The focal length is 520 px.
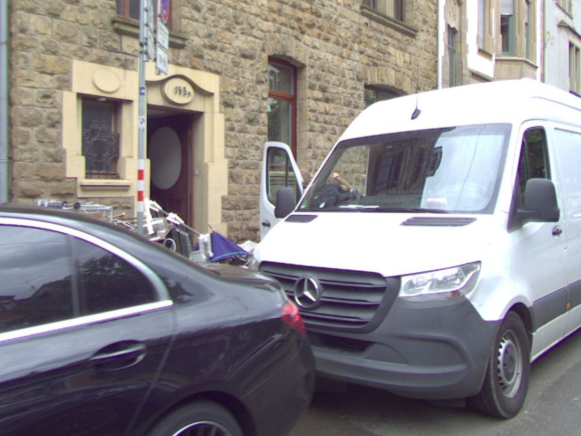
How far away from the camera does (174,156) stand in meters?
8.43

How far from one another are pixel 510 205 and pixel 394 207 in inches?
30.2

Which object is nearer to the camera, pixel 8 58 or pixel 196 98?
pixel 8 58

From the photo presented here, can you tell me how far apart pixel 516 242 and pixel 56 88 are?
4943 mm

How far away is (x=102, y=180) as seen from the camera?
623cm

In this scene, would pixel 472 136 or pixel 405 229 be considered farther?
pixel 472 136

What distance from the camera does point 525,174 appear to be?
168 inches

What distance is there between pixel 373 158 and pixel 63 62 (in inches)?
148

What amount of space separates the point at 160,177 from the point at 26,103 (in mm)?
3307

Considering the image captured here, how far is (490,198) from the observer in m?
3.99

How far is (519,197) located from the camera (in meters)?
4.04

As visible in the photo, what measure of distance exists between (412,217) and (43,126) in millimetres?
4207

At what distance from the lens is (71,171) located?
235 inches

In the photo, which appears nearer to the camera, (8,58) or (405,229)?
(405,229)

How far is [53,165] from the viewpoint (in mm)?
5749

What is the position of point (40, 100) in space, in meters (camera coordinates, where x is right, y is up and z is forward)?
(-2.88, 1.30, 5.63)

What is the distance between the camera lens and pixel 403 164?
19.1ft

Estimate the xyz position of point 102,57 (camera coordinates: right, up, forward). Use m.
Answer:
(-2.35, 1.94, 6.19)

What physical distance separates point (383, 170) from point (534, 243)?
1.91m

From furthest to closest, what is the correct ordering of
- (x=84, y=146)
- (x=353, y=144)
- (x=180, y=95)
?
(x=180, y=95), (x=84, y=146), (x=353, y=144)

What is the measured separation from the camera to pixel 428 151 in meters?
5.63

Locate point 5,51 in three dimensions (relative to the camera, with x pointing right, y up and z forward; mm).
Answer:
(-3183, 1789, 5378)

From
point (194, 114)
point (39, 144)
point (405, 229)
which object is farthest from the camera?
point (194, 114)
